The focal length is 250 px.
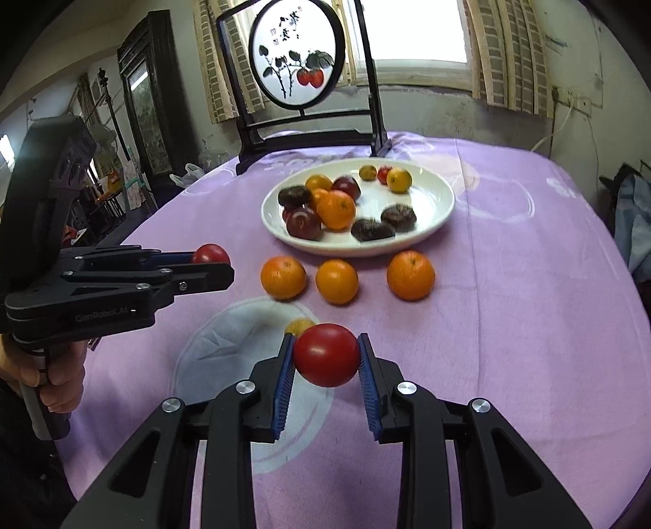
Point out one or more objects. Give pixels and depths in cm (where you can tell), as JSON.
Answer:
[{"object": "small yellow fruit", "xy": [299, 326]}, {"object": "round painting", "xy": [297, 73], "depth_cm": 40.0}]

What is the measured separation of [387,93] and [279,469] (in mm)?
1198

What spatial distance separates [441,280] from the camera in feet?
0.738

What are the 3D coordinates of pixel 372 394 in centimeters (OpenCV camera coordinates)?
(1.5, 3.9, 7.7)

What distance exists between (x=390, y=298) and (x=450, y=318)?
0.190 feet

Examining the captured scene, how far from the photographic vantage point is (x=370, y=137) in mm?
460

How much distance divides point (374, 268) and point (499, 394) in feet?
0.550

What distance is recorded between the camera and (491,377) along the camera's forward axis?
147 millimetres

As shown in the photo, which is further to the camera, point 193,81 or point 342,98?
point 193,81

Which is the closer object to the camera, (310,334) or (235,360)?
(310,334)

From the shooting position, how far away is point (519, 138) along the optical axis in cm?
69.7

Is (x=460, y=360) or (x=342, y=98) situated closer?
(x=460, y=360)

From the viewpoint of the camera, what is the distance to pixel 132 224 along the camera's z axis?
149.9cm

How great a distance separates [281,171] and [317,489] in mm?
513

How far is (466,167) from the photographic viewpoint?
37.2cm

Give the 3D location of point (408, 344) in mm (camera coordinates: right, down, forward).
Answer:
(65, 54, 186)

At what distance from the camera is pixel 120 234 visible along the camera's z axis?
1458 millimetres

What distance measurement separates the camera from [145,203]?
5.041ft
